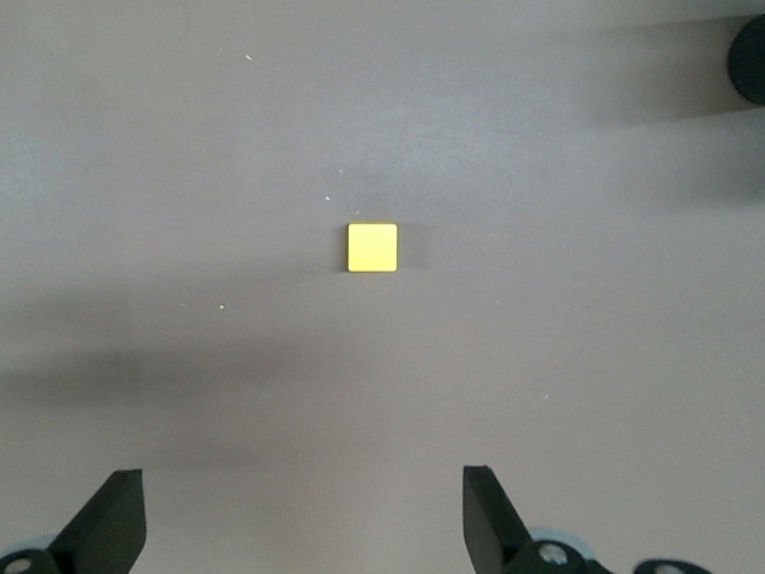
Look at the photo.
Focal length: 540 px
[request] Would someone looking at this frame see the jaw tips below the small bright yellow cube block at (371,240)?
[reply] Yes.
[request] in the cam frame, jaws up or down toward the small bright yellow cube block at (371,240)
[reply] Up.
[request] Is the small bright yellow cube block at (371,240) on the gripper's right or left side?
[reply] Right.
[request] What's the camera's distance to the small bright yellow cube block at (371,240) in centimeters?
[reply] 55.9 cm.
